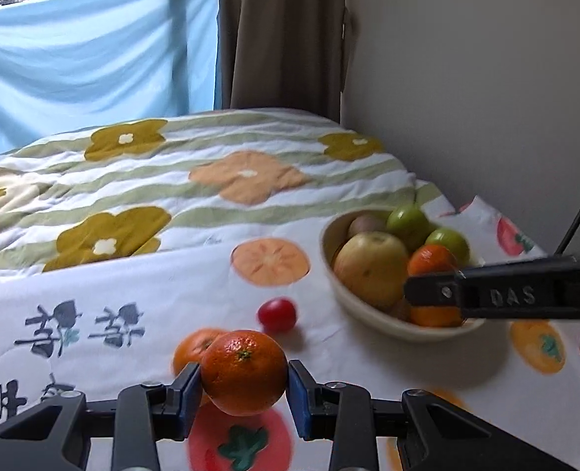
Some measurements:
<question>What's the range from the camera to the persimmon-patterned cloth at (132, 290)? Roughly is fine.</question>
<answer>About 34 centimeters.</answer>
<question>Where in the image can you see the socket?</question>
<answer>I can't spot any socket.</answer>
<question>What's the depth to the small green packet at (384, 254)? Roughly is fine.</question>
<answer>I can't find the small green packet in this picture.</answer>
